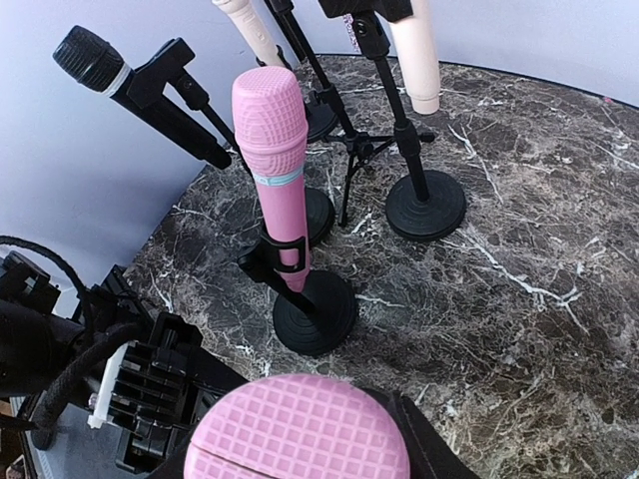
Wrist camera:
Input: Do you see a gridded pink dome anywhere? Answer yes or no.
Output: yes
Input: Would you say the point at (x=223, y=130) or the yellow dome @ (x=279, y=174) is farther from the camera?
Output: not in this picture
